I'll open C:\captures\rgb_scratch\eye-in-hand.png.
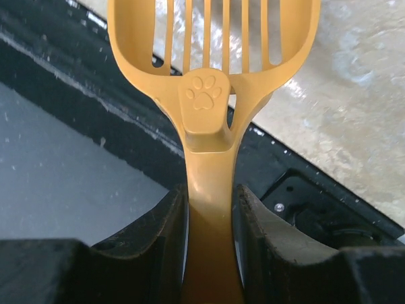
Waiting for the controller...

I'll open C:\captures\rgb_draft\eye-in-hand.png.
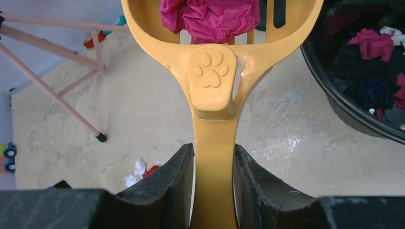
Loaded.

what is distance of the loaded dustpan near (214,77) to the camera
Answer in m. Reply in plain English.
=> Approximately 0.095 meters.
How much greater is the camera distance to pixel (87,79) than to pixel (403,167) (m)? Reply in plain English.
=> Something like 0.345 meters.
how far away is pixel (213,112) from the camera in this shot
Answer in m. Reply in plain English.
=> It's roughly 0.098 meters from the lens.
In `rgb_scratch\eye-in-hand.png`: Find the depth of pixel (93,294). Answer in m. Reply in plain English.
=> Roughly 0.040 meters from the viewpoint.
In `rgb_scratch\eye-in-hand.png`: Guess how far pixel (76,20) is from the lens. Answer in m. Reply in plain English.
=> Its depth is about 0.239 meters.
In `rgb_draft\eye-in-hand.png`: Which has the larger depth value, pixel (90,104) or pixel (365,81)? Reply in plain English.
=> Pixel (90,104) is farther.
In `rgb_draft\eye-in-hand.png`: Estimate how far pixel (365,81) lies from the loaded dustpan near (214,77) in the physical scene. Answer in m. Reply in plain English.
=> Just about 0.370 meters.
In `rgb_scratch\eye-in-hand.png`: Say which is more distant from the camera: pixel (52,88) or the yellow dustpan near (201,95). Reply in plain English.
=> It would be pixel (52,88).
